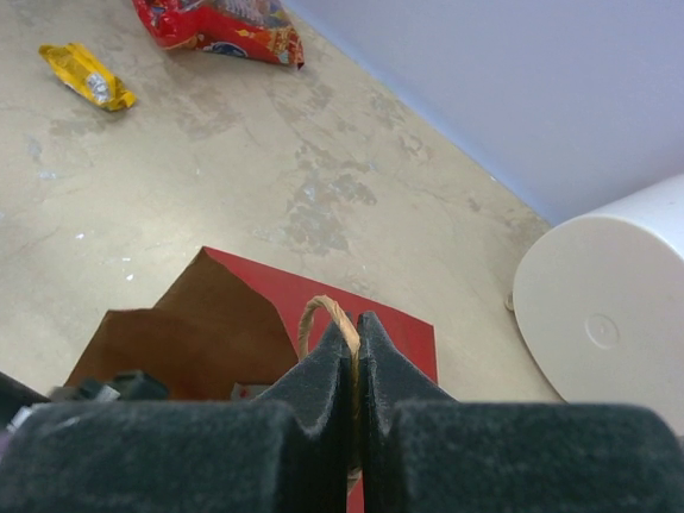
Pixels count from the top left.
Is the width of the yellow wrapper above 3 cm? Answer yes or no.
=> yes
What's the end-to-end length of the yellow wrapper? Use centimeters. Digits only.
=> 11.0
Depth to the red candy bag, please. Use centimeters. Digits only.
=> 58.5
